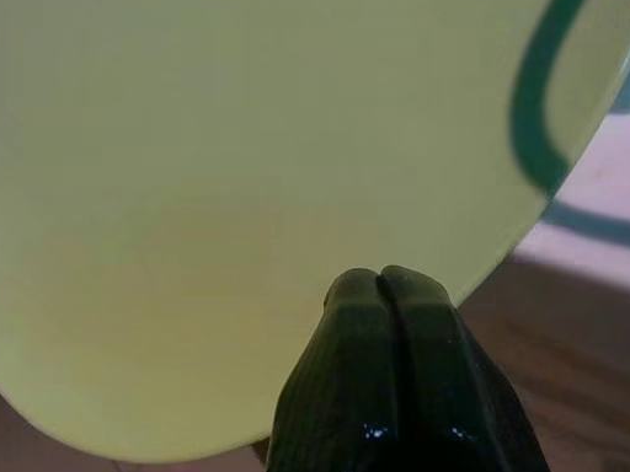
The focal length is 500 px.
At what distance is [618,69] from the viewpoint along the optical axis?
3.80 inches

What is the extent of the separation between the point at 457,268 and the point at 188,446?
7.9cm

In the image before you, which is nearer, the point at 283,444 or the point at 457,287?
the point at 283,444

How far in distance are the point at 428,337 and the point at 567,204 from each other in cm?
5.3

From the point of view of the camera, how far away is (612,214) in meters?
0.099

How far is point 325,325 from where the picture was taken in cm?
7.4

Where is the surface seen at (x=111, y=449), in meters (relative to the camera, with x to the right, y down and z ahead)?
(-0.054, 0.057, 0.135)

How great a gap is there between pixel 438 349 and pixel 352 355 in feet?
0.038

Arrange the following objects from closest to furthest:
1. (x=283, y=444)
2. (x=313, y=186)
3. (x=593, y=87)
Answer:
(x=283, y=444), (x=593, y=87), (x=313, y=186)

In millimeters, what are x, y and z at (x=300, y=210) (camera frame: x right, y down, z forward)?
(-3, -6, 126)

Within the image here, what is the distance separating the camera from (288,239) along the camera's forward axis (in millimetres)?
126

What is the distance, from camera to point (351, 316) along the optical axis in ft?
0.232

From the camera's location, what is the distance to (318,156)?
127 millimetres

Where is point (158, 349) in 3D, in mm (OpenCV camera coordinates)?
(-43, 32, 139)

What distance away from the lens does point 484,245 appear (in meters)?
0.104

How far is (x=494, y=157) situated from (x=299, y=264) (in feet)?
0.168

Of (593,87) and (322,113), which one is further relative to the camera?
(322,113)

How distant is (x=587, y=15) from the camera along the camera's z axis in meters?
0.098

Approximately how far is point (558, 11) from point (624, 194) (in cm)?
4.0

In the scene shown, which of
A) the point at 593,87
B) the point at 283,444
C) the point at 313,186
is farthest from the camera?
the point at 313,186

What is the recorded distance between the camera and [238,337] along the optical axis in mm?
127
